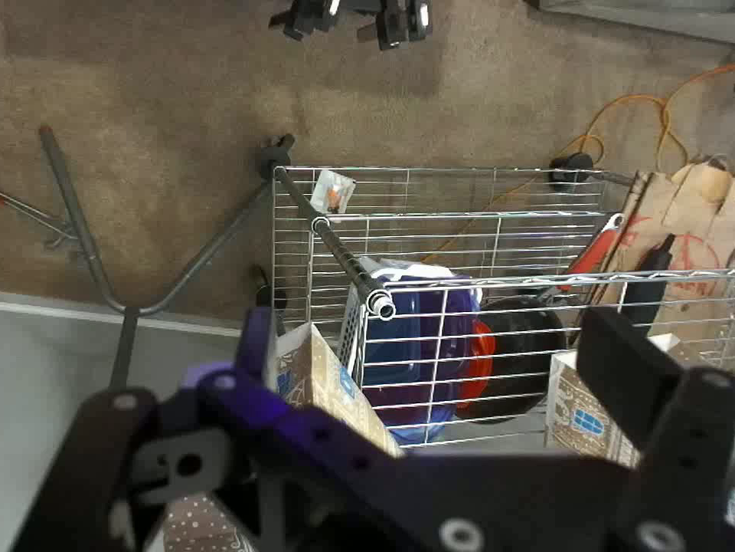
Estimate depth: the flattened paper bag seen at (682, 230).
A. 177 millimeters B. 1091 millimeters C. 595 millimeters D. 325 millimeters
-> B
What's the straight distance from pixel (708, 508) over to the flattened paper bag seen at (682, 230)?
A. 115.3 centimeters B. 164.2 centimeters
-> A
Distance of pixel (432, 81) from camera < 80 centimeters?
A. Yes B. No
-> B
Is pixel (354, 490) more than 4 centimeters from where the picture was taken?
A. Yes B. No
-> A
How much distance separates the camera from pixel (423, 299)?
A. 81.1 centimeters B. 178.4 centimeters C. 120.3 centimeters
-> A
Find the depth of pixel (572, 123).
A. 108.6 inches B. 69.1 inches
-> B
